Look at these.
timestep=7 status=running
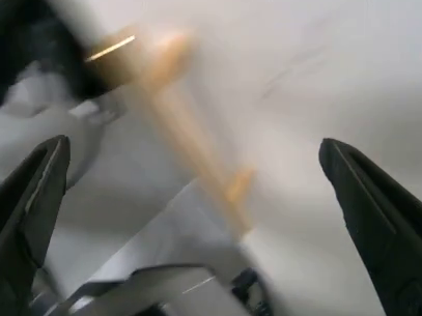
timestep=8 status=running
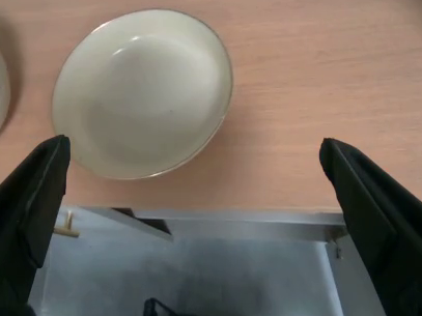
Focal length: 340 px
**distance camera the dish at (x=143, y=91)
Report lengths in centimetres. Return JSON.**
{"estimate_cm": 29.9}

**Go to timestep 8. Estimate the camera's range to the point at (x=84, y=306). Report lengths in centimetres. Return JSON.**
{"estimate_cm": 99.3}

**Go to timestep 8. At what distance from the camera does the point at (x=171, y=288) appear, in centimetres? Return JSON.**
{"estimate_cm": 97.2}

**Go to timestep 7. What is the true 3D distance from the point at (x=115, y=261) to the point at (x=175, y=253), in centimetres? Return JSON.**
{"estimate_cm": 20.8}

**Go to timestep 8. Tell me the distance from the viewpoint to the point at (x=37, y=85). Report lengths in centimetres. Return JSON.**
{"estimate_cm": 32.1}

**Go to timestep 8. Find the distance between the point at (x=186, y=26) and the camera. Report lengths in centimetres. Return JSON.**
{"estimate_cm": 30.0}

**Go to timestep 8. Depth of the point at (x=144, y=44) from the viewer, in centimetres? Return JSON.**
{"estimate_cm": 32.0}

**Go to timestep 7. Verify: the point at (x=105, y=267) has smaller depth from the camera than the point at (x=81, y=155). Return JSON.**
{"estimate": false}

